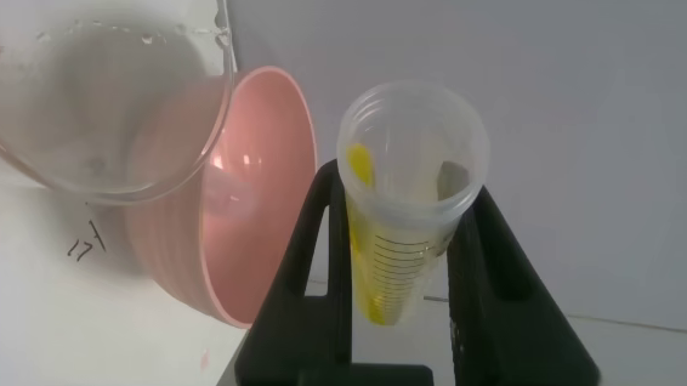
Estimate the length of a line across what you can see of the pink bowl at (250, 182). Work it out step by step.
Actual size ≈ 13.2 cm
Edge pixels: (175, 297), (279, 69)
Size in pixels = √((279 − 175)² + (297 − 69)²) = 251 px
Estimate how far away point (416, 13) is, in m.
0.27
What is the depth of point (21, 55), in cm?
15.7
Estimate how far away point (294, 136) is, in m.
0.28
